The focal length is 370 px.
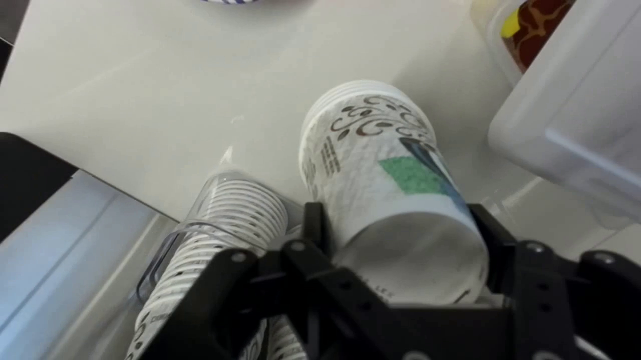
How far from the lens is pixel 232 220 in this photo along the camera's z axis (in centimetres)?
31.4

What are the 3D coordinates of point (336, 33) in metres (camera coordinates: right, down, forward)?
(0.011, -0.123, 0.305)

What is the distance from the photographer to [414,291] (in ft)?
0.516

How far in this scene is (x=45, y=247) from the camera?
0.297 m

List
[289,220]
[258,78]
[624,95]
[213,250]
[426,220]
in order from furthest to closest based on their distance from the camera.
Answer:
[289,220], [258,78], [213,250], [624,95], [426,220]

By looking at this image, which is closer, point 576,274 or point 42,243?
point 576,274

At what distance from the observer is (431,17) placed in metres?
0.299

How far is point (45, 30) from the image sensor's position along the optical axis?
0.302 metres

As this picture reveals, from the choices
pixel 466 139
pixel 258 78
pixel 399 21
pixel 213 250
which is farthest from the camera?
pixel 466 139

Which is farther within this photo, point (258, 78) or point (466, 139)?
point (466, 139)

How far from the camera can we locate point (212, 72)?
1.053 ft

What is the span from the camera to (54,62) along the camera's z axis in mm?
315

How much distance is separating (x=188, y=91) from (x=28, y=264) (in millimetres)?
184

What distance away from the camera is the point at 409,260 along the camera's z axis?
15.1 centimetres

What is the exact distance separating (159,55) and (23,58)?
116 millimetres

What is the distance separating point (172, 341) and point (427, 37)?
0.300 m

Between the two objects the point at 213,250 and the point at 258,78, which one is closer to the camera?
the point at 213,250

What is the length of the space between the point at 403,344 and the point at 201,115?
31.4 centimetres

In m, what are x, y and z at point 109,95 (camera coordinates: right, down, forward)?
(-0.192, -0.078, 0.331)

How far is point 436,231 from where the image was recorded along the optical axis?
0.143 m

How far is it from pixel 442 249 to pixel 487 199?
0.928 feet

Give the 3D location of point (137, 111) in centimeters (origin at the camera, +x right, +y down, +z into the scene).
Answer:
(-17.1, -6.5, 33.9)

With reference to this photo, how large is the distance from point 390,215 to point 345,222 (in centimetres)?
1.9
